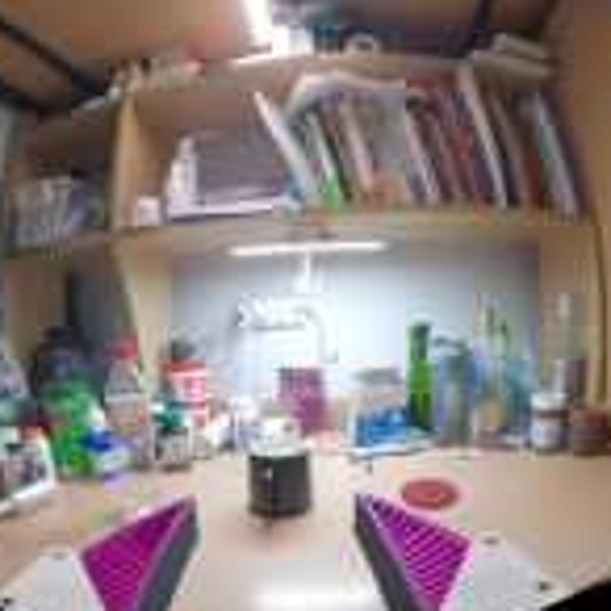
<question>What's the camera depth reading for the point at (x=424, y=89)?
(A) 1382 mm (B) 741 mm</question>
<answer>B</answer>
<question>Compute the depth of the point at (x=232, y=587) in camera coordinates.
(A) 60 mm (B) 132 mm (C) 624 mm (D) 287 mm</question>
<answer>D</answer>
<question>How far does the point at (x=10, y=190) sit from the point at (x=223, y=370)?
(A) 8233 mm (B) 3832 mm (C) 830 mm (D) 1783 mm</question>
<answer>C</answer>
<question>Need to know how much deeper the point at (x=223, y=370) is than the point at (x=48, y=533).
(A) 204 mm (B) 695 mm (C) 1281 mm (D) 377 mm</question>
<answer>B</answer>
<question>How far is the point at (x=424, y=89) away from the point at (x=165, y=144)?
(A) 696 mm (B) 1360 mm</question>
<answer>A</answer>
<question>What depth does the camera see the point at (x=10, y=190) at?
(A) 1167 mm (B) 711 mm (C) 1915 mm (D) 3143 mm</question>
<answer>B</answer>
